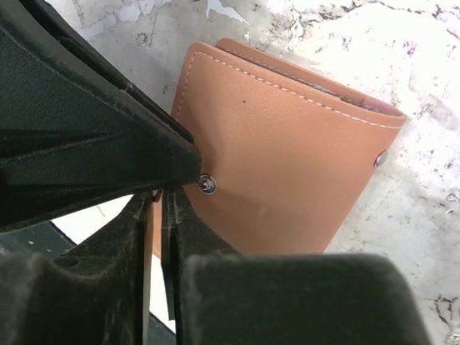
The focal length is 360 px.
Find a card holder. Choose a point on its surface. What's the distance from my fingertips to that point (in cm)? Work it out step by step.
Where the fingertips would meet: at (160, 192), depth: about 14.9 cm
Card holder: at (292, 132), depth: about 12.3 cm
Ahead = object depth - fingertip depth = 12.3 - 14.9 = -2.6 cm
Right of the fingertips: about 4.6 cm
Down from the fingertips: about -2.3 cm
Distance = sqrt(ahead^2 + right^2 + down^2) = sqrt((-2.6)^2 + 4.6^2 + (-2.3)^2) = 5.8 cm
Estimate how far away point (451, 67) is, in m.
0.11
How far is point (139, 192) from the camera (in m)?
0.13
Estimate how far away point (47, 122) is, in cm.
11.0
